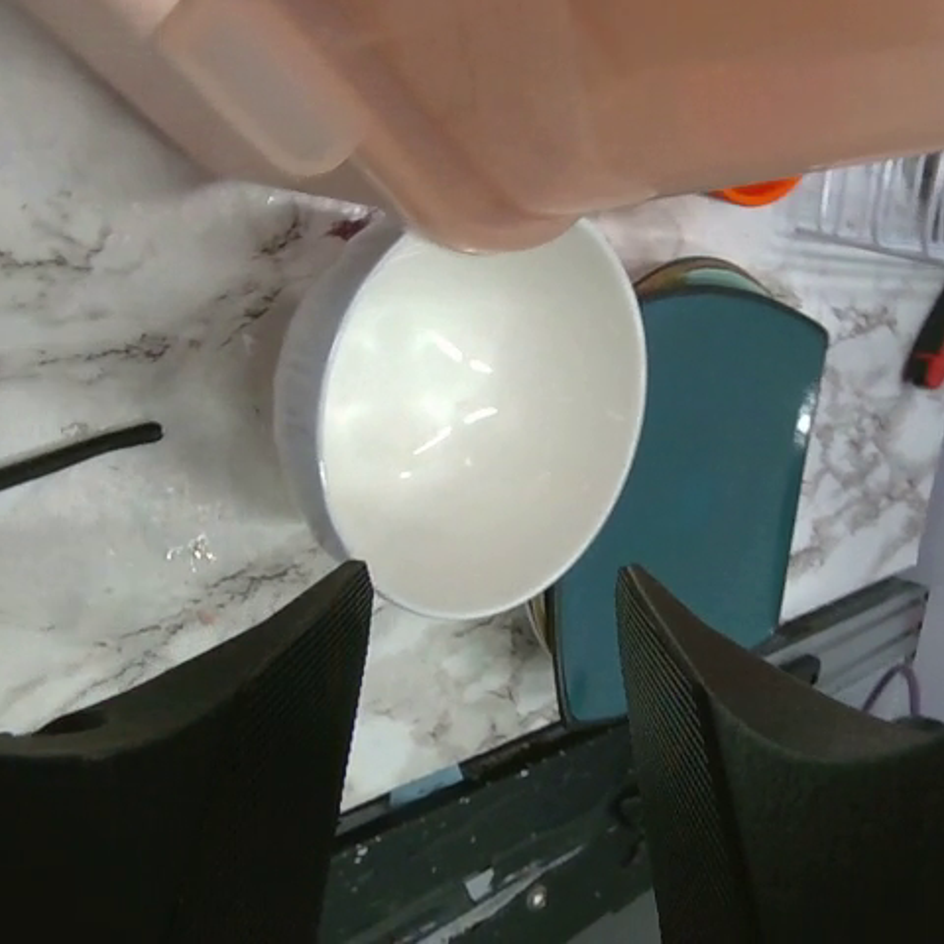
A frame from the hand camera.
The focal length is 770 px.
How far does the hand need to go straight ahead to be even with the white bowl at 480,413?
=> About 11.3 centimetres.
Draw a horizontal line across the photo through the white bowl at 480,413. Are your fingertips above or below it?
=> Below.
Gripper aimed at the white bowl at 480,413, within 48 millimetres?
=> no
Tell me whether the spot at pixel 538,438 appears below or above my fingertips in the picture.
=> Above.
